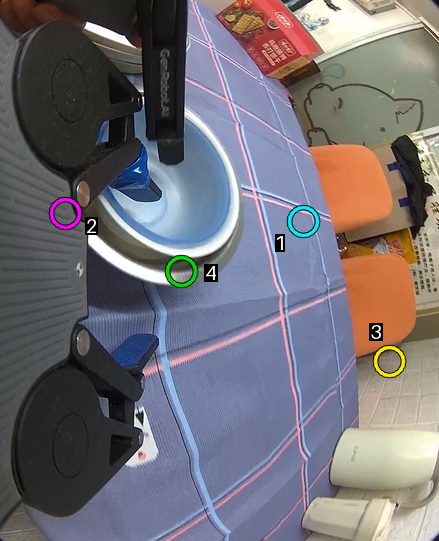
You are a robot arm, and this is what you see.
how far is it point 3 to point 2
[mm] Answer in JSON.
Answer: {"estimate_mm": 1268}
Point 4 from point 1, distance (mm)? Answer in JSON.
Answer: {"estimate_mm": 304}
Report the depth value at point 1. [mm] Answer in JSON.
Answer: {"estimate_mm": 387}
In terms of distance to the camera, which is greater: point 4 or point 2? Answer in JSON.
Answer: {"estimate": "point 4"}
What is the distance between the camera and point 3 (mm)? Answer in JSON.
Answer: {"estimate_mm": 920}
